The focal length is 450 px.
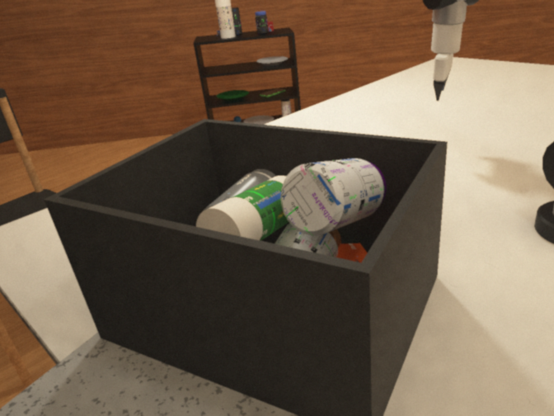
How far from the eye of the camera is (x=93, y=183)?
0.591m

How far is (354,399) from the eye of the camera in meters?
0.439

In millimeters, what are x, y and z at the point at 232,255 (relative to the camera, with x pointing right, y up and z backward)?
(-42, -44, -429)

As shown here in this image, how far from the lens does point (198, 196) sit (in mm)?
771

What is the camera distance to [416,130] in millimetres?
1240

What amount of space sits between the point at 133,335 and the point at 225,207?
245 millimetres

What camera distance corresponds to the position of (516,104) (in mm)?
1351

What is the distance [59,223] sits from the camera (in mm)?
558

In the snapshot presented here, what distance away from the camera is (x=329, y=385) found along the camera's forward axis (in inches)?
17.67

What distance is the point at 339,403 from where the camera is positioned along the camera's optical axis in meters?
0.455

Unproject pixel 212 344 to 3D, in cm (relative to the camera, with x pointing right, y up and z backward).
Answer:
(-7.3, -15.5, -52.0)

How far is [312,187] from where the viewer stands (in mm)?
479

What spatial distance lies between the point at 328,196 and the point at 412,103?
44.05 inches

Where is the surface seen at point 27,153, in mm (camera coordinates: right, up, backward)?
(-916, 199, -1747)

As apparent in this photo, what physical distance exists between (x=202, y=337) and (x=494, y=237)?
20.63 inches

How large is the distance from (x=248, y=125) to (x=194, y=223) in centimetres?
19.0
